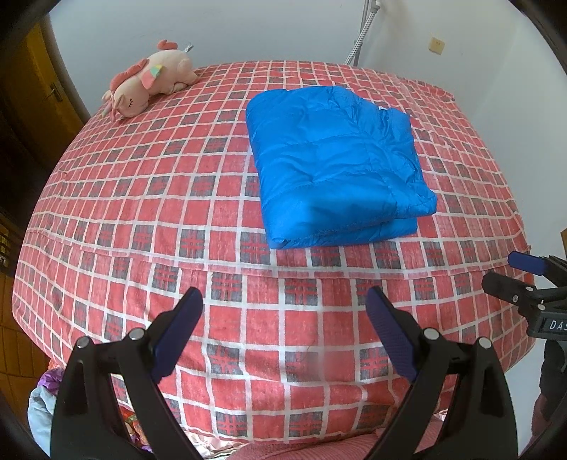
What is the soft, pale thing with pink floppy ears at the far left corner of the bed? It's a plush toy animal.
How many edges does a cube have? A cube has twelve edges.
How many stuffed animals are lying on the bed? There is one stuffed animal on the bed.
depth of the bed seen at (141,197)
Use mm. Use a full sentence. Looking through the camera, the bed seen at (141,197) is about 327 millimetres away.
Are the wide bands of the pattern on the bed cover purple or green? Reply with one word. Red
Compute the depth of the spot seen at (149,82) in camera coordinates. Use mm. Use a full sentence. The depth at the spot seen at (149,82) is 397 millimetres.
